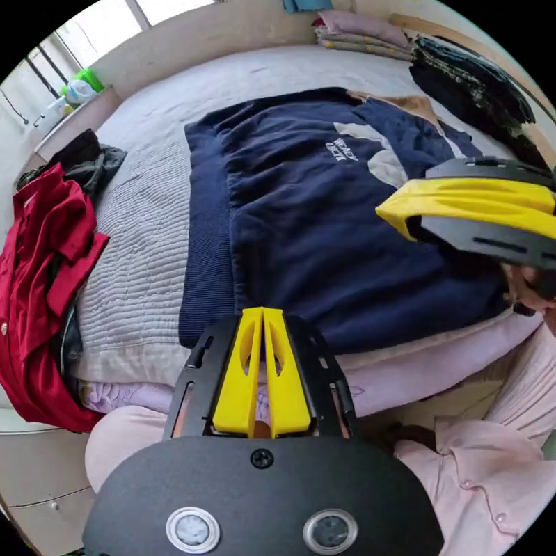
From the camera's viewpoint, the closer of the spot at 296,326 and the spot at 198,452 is the spot at 198,452.
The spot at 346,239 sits 18.3 centimetres from the camera.
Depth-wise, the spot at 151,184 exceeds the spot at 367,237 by 10.1 centimetres.
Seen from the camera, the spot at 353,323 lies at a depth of 15.7 centimetres.
